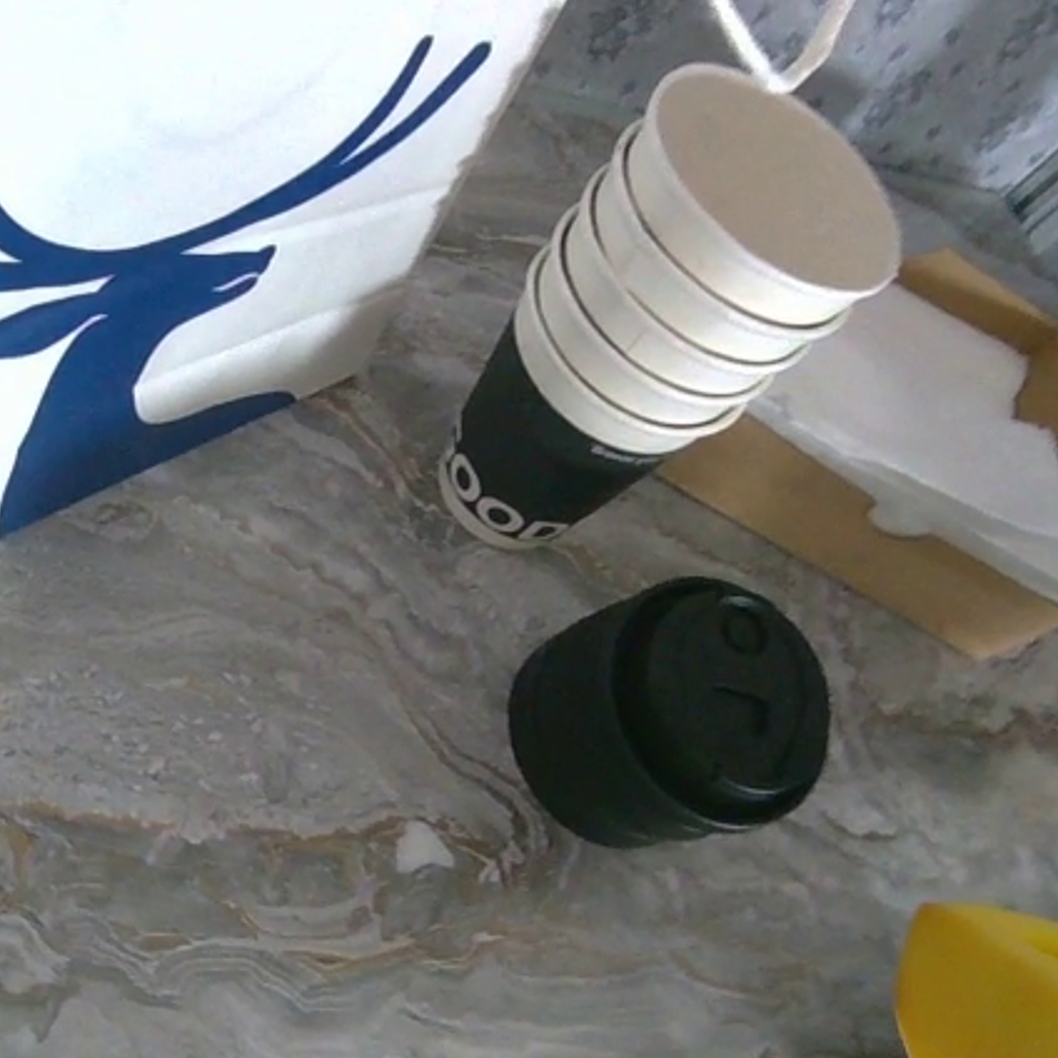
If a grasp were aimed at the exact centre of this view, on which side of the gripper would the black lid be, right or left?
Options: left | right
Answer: right
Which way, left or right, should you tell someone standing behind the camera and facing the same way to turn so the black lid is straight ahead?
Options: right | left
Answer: right
